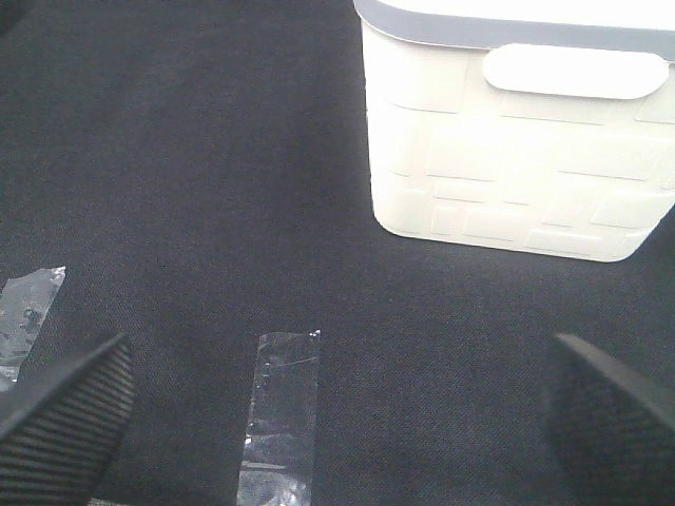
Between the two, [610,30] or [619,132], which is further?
[619,132]

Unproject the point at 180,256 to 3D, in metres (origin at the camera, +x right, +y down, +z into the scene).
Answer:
(-0.129, 0.018, 0.433)

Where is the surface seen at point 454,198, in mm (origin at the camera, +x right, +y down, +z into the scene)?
(83, -26, 378)

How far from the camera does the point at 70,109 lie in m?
0.552

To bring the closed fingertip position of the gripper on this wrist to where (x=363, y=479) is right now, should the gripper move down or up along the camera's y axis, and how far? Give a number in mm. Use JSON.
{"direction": "down", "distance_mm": 118}

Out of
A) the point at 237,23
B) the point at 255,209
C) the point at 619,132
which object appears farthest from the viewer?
the point at 237,23

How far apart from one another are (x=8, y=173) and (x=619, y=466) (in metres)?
0.547

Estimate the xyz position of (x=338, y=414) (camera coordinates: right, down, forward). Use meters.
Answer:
(0.000, 0.119, 0.350)

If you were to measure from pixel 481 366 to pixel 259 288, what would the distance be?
0.174m

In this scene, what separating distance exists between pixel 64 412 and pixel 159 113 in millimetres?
501

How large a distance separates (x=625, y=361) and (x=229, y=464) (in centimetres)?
27.6

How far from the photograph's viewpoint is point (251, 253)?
0.434 metres

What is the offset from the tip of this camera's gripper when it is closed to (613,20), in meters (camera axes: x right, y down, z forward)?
(0.124, -0.128, 0.120)

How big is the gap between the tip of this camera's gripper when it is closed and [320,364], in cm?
25.9

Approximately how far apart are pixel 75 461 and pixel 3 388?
33.3cm

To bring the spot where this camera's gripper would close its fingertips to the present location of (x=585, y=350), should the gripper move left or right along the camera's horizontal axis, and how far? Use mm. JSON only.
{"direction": "right", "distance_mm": 50}

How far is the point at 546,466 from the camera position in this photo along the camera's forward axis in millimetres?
328

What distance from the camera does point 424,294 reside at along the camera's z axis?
16.01 inches

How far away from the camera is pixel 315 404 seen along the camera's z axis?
35.5 cm

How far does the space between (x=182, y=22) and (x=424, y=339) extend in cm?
50.1

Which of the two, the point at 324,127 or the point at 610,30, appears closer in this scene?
the point at 610,30

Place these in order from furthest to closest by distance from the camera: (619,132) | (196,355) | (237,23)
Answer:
1. (237,23)
2. (196,355)
3. (619,132)

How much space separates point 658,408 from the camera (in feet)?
0.282

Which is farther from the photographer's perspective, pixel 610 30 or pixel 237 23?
pixel 237 23

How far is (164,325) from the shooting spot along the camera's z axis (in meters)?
0.394

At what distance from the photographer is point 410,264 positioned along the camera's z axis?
42.5 cm

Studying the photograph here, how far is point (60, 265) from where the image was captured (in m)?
0.429
